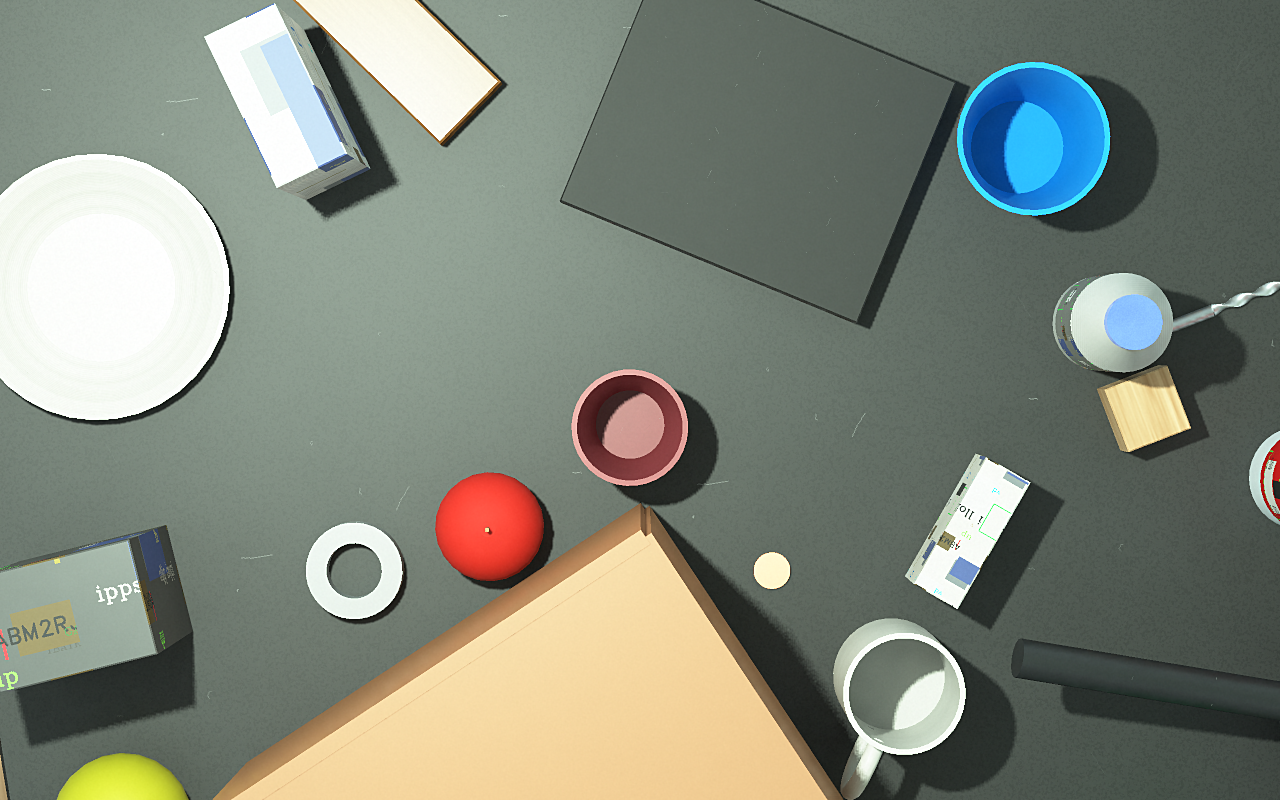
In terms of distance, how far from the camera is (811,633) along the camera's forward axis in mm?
2215

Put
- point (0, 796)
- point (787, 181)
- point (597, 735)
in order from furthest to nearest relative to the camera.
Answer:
point (0, 796)
point (787, 181)
point (597, 735)

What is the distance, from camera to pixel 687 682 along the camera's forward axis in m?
1.90

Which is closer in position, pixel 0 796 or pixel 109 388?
pixel 109 388

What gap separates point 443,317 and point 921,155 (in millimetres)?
292

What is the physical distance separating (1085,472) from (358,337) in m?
0.43

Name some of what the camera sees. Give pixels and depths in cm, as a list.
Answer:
- block [1144, 408]: 217.5 cm
- cup [1033, 138]: 220.6 cm

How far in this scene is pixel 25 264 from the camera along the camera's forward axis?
7.237ft

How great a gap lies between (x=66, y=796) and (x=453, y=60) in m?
0.47

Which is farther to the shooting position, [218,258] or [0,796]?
[0,796]

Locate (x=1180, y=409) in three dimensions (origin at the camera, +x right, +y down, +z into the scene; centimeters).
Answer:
(30.9, 0.5, 217.5)

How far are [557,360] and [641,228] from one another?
0.315 ft

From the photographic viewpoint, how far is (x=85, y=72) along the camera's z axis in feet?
7.25

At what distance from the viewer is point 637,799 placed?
6.248 ft

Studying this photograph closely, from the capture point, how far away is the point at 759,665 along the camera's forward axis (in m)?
2.21

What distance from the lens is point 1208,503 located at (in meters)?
2.21

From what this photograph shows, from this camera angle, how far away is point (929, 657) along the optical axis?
2.21 meters

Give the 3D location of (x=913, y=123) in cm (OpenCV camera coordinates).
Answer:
(15.6, -15.8, 217.7)
